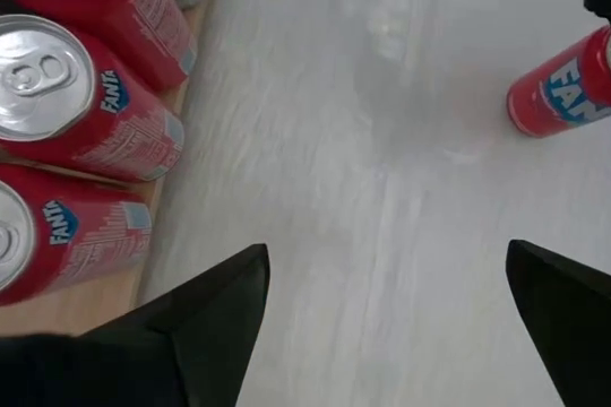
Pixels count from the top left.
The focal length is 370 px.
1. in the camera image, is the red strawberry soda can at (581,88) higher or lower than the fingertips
higher
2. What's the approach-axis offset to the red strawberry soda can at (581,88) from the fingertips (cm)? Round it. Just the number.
19
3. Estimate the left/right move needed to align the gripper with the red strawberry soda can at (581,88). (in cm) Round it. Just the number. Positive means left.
-16
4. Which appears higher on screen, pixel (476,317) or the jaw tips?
the jaw tips
